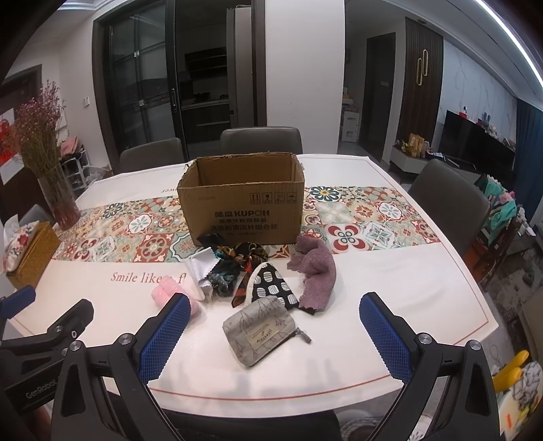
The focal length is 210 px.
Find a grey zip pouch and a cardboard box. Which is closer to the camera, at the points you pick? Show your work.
Grey zip pouch: pixel (263, 325), depth ≈ 28.1 cm
Cardboard box: pixel (244, 198), depth ≈ 36.9 cm
Comparison: 28.1 < 36.9
Answer: grey zip pouch
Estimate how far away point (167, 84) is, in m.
1.261
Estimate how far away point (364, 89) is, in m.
2.857
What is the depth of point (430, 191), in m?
0.635
